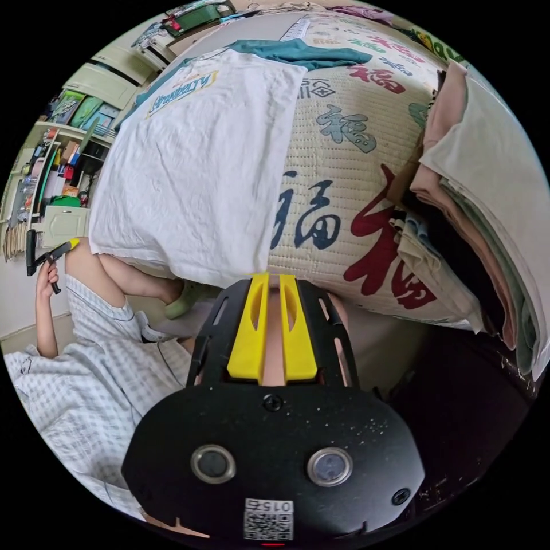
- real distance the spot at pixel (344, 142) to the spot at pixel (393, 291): 252 mm.
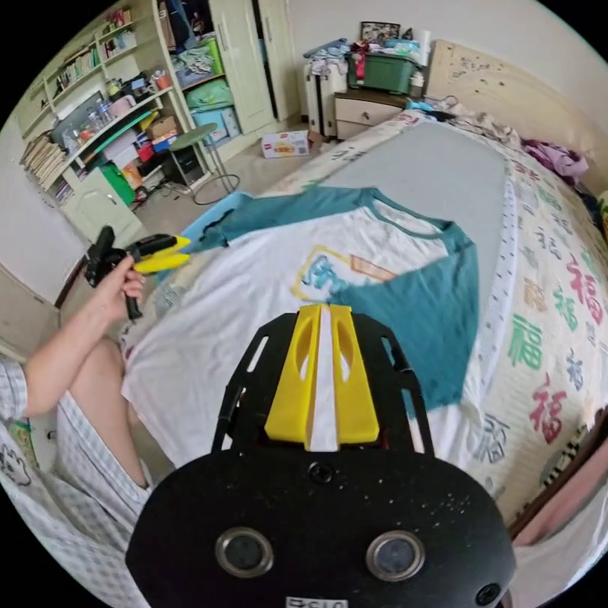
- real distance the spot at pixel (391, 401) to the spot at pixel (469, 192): 794 mm.
